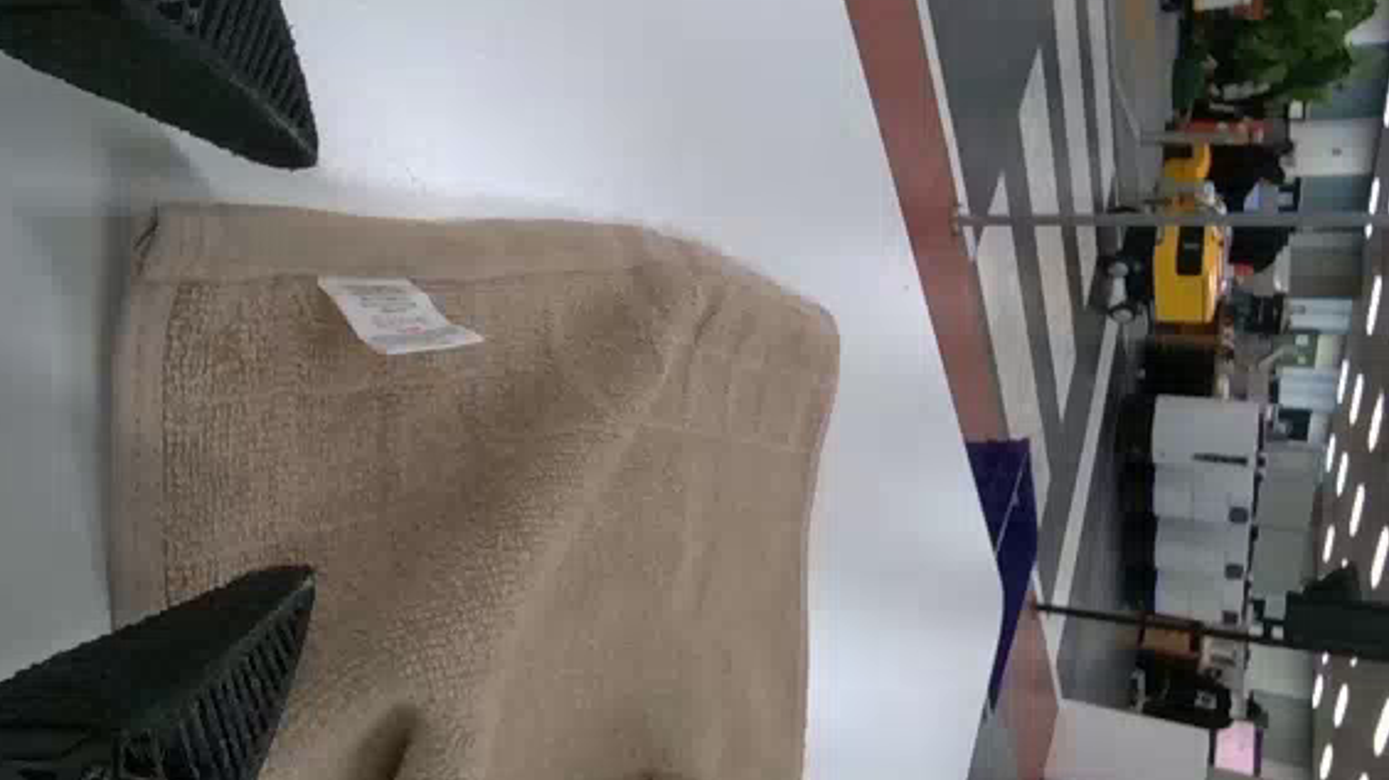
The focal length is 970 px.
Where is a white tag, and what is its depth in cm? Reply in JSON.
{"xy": [402, 313], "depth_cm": 22.9}
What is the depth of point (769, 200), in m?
0.392
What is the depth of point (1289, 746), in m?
8.762
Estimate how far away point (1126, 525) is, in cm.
864.9
